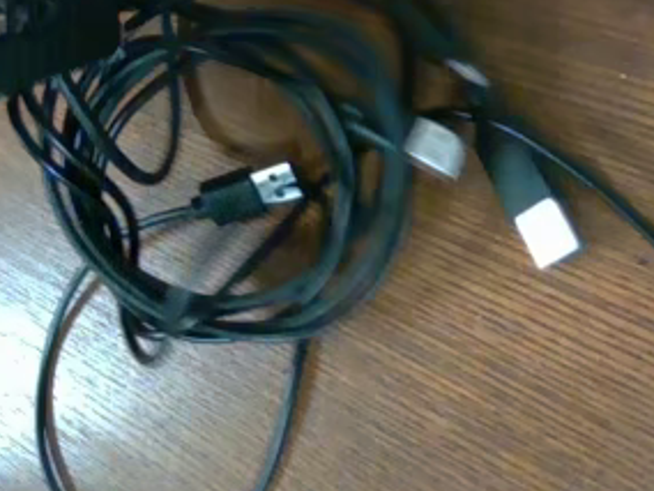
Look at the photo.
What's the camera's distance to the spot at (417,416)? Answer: Judging by eye, the spot at (417,416) is 20.7 cm from the camera.
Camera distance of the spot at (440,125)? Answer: The depth of the spot at (440,125) is 20.3 cm.
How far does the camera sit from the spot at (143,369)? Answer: Looking through the camera, the spot at (143,369) is about 24.7 cm away.
